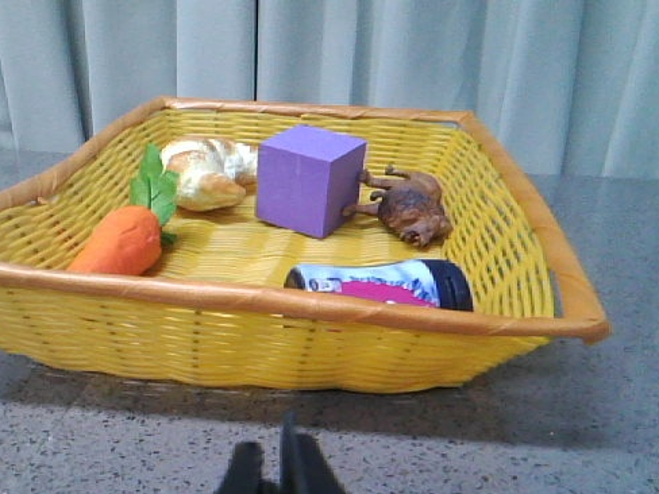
Q: If the purple block at (309, 165) were shoved sideways into the toy carrot, which side of the purple block at (309, 165) would take the hit, right or left, as the camera sees it?
A: left
Q: Suppose two grippers wait at opposite side edges of the image. Which one, left or right, has the longer reach to the toy carrot?
A: right
